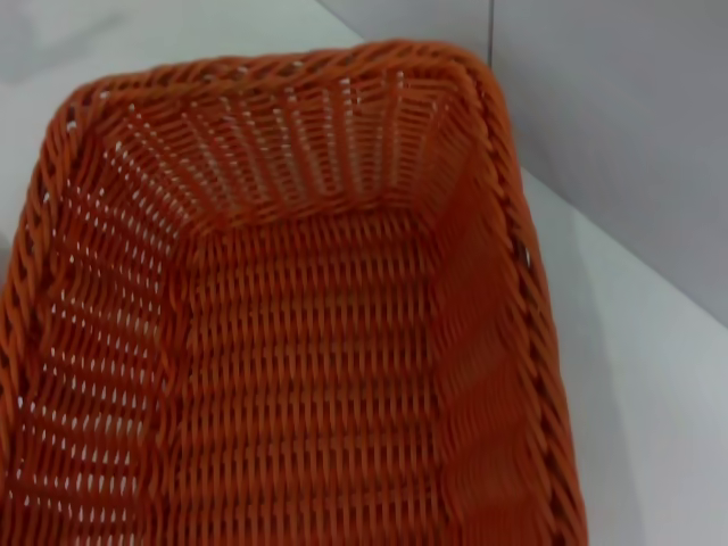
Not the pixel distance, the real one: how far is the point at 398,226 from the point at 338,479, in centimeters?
Approximately 14.7 centimeters.
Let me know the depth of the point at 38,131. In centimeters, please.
Approximately 47.6 centimeters.
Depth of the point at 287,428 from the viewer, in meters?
Approximately 0.356 meters.
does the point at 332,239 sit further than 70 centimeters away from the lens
No.
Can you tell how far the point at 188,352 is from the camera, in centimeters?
Approximately 38.2 centimeters.
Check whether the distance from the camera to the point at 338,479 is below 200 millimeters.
No.
